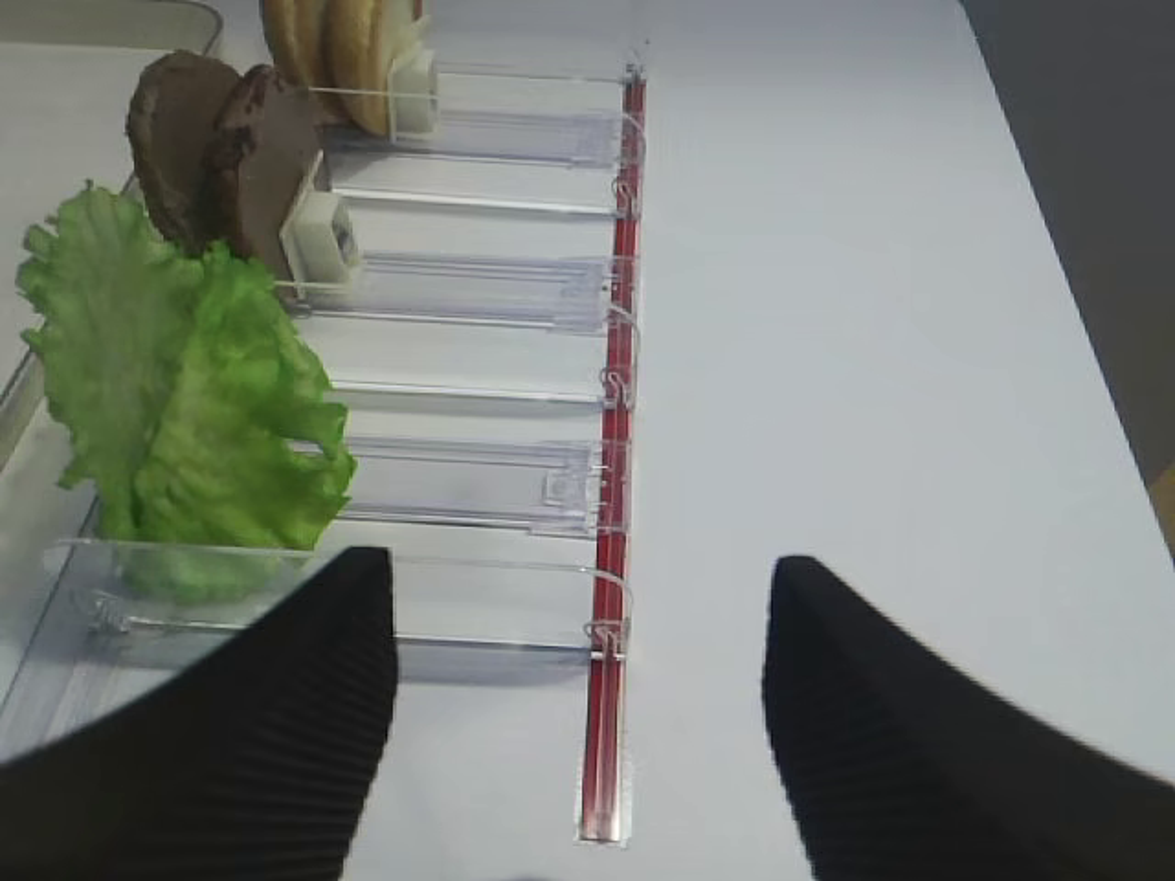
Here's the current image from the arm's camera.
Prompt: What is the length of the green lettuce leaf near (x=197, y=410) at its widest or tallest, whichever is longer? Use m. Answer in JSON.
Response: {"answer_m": 0.12}

